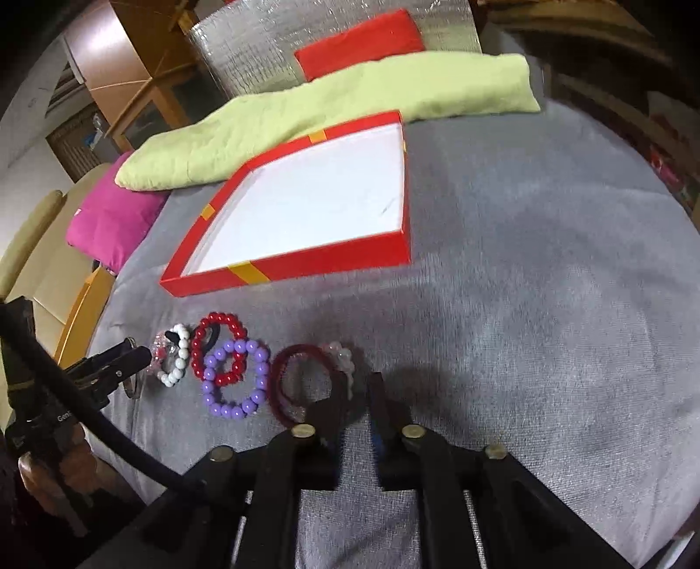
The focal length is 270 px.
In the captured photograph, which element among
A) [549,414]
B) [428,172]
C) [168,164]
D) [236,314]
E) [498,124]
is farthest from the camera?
[168,164]

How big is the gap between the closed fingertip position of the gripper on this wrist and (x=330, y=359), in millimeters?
28

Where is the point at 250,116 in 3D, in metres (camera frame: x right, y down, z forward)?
(-0.208, -0.384, 0.405)

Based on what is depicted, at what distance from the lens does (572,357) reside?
0.356 feet

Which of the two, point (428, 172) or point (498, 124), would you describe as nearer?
point (428, 172)

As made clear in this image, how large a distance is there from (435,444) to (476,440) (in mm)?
53

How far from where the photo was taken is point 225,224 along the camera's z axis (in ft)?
1.022

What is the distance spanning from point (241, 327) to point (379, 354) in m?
0.113

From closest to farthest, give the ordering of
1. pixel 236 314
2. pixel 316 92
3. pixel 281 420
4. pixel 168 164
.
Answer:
pixel 281 420 → pixel 236 314 → pixel 316 92 → pixel 168 164

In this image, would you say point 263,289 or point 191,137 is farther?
point 191,137

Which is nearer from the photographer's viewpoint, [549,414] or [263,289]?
[549,414]

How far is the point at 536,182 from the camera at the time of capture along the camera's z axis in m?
0.189

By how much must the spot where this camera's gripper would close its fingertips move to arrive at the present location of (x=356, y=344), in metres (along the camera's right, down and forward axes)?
(0.000, -0.016, 0.029)

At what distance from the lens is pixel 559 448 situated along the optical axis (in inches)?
3.54

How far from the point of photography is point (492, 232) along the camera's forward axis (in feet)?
0.568

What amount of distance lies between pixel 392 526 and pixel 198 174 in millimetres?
592

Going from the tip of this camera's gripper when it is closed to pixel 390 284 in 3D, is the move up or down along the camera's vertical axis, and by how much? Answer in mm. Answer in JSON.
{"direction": "up", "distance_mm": 52}

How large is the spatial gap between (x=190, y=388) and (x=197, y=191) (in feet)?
1.610

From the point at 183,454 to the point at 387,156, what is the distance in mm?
353

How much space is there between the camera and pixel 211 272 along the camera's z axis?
0.213 meters

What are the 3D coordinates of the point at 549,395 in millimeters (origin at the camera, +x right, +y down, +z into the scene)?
(98, 44, 104)

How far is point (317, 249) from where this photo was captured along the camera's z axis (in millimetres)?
174

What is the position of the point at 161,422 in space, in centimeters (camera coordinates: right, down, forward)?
(-17.6, 10.3, 18.2)

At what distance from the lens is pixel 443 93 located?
27.8cm

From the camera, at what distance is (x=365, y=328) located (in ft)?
0.531

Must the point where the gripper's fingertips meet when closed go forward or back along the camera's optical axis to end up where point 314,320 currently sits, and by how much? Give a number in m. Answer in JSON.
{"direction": "forward", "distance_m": 0.049}

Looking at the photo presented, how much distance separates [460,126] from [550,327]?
313mm
